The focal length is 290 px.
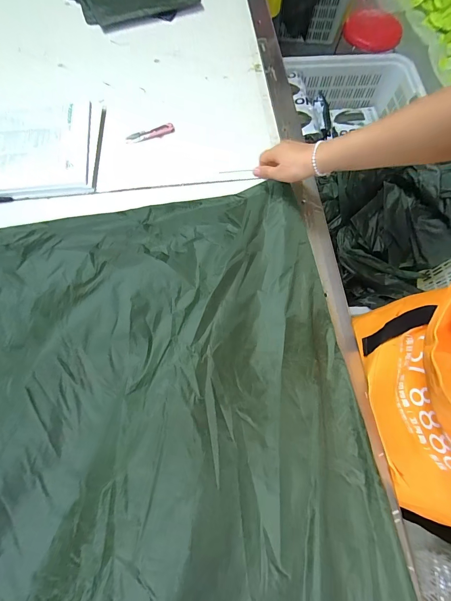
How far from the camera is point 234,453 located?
0.380 metres

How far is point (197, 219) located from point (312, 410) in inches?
14.30

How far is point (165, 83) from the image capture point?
2.144 ft

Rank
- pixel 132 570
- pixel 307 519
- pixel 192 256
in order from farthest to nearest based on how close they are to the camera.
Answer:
pixel 192 256, pixel 307 519, pixel 132 570

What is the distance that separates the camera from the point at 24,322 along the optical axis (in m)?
0.433

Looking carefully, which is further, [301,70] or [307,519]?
[301,70]

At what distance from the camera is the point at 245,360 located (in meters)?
0.423

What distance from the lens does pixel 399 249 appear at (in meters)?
1.094

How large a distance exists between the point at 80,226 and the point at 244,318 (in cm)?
33.9

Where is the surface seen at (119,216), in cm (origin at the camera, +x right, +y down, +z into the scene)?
(-19.6, -15.5, 52.8)

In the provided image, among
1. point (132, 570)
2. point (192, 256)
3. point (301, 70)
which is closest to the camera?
point (132, 570)

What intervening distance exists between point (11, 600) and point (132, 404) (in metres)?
0.255

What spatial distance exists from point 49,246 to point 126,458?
1.192ft

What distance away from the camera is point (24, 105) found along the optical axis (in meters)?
0.587

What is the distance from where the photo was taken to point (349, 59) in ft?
4.356

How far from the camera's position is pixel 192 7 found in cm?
71.3

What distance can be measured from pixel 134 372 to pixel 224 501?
0.205 m

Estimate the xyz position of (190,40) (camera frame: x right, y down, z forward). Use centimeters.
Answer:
(-8.3, -61.5, 67.5)

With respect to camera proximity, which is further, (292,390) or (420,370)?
(292,390)

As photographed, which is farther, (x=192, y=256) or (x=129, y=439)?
(x=192, y=256)

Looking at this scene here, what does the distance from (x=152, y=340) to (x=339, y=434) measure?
307 mm

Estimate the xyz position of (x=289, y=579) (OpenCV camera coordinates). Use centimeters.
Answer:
(7.8, 34.1, 35.0)

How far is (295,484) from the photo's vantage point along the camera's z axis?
38.5 centimetres
